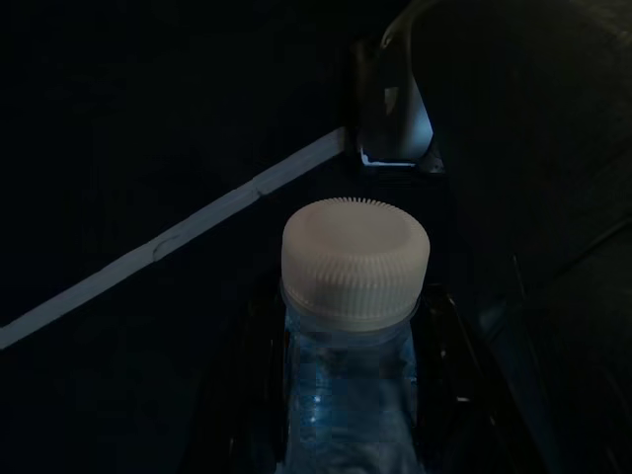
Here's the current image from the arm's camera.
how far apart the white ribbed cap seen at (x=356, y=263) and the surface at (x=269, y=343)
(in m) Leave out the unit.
0.022
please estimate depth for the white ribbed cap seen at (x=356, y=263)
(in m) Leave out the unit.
0.066
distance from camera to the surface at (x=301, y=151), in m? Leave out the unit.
0.502
